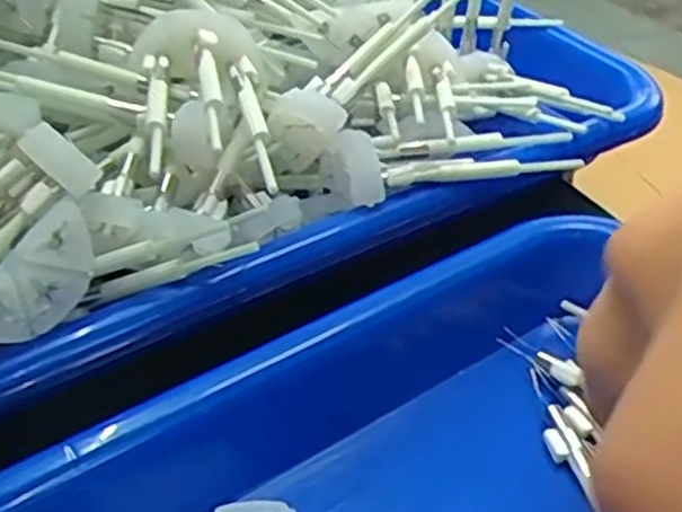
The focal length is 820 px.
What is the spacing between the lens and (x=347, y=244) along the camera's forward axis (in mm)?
231

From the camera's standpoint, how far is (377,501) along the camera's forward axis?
7.88 inches

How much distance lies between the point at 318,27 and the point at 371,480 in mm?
149

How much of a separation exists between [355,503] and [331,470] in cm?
1.1

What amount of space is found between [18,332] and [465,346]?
117 mm

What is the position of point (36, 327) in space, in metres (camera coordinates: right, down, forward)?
(-0.072, 0.017, 0.195)

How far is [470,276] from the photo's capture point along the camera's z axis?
227 millimetres

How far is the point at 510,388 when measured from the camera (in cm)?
22.2

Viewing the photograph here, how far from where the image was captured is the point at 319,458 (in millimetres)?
207

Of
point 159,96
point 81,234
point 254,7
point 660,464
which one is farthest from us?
point 254,7

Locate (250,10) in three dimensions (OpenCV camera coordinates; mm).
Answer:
(-29, -79, 266)

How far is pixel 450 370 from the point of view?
0.229m

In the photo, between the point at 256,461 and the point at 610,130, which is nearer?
the point at 256,461

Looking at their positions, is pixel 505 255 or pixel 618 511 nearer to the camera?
pixel 618 511

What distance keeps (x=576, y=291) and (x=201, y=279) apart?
111 mm

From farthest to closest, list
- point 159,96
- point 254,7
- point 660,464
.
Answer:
point 254,7 > point 159,96 > point 660,464

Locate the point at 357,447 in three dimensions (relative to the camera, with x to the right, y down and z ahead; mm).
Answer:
(4, 49, 210)

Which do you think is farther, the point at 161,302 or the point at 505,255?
the point at 505,255

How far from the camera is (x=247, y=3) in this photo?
0.875 feet

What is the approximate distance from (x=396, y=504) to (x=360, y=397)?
2.9cm

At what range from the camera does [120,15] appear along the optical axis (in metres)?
0.249

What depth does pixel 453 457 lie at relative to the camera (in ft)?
0.688

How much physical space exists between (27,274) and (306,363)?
6.9 cm
